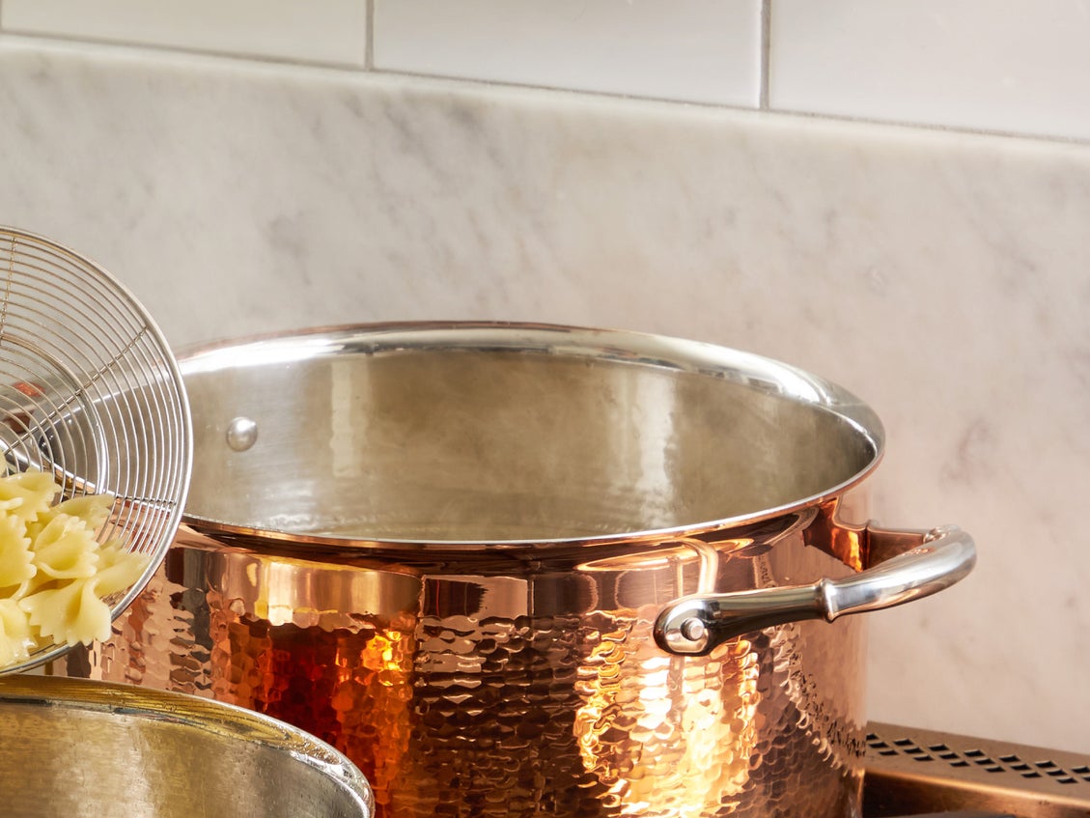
* **the copper pot rim seen at (545, 342) distance to camera:** 115.8cm
* **point (738, 702) compared to point (750, 65), nearer:** Point (738, 702)
* **farther object (point (1088, 5) | point (431, 748)):** Point (1088, 5)
* **depth of the stainless steel pot handle seen at (819, 596):** 90.2cm
* **Euclidean distance point (750, 65) to the copper pot rim seen at (545, 342):** 15.2cm
